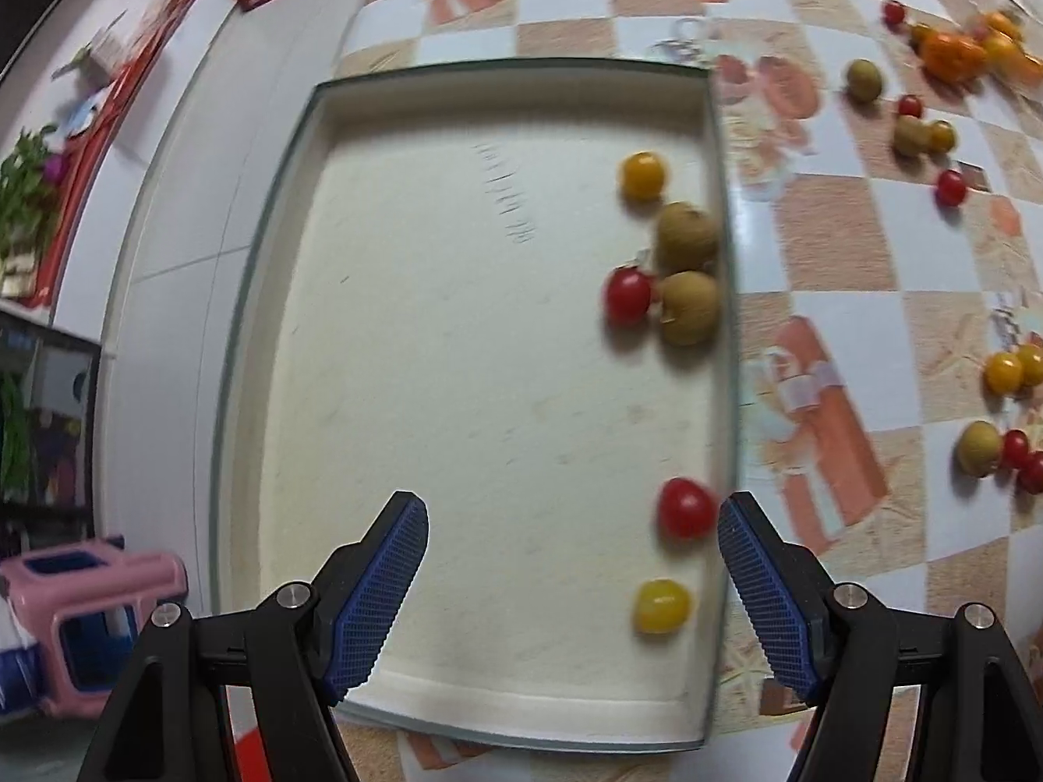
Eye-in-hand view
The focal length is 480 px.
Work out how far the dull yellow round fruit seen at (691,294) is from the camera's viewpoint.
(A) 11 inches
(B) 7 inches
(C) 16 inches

B

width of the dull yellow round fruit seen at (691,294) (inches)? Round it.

1 inch.

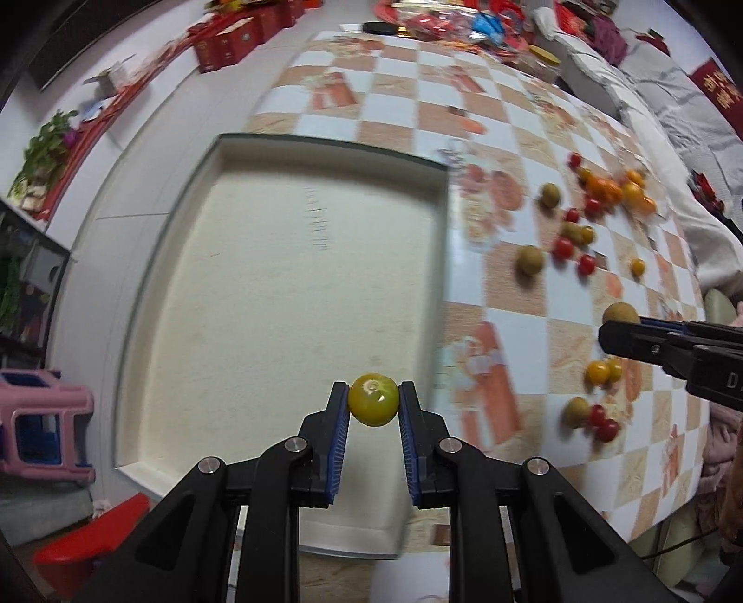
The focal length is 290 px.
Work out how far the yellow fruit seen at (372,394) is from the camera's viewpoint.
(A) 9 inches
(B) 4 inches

B

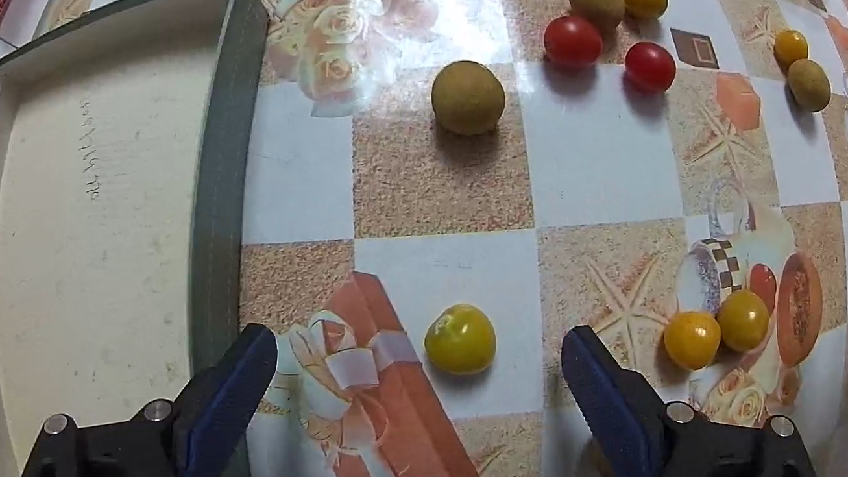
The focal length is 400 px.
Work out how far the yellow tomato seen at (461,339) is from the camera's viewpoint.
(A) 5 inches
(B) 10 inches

A

